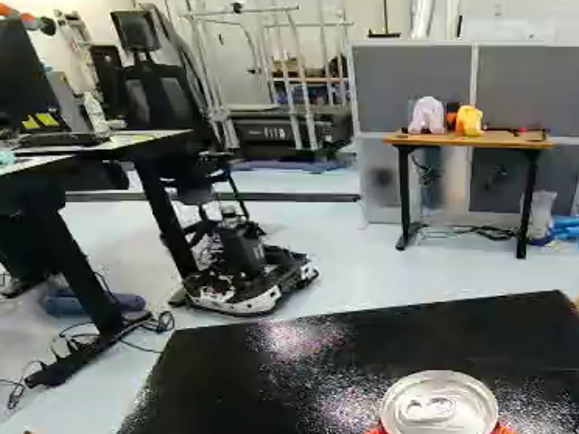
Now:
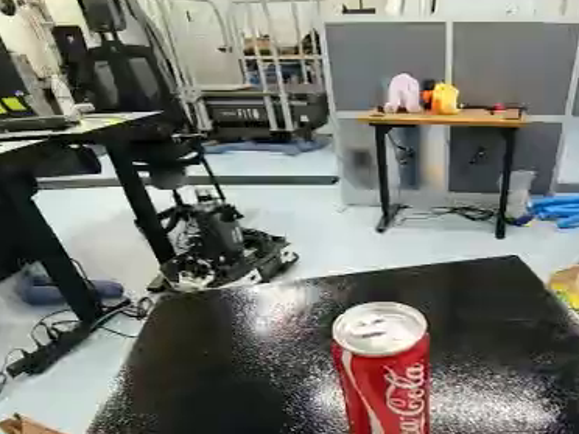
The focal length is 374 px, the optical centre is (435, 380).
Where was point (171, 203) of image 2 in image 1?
[197, 218]
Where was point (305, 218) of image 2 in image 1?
[327, 235]
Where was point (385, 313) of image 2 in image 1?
[443, 387]
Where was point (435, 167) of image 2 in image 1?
[456, 187]
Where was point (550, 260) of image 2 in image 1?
[575, 283]
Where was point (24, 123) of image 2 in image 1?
[56, 138]
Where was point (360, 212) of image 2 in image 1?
[380, 230]
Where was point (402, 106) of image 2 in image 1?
[426, 127]
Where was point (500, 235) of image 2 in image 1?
[521, 255]
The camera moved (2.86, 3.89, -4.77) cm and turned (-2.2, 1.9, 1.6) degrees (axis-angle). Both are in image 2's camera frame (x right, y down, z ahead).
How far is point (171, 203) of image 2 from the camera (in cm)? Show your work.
In image 1: (197, 218)
Lens distortion: small
Corrected for the turn = (197, 218) rotated by (2.2, -1.9, -1.6) degrees = (170, 204)
Disparity in x = 170 - 171 = -1 px, too small to triangulate
Estimated depth ≈ 323.9 cm
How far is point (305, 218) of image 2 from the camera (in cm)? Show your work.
In image 1: (327, 235)
Lens distortion: small
Corrected for the turn = (327, 235) rotated by (2.2, -1.9, -1.6) degrees = (307, 220)
Disparity in x = 307 - 305 = 2 px, too small to triangulate
Estimated depth ≈ 287.8 cm
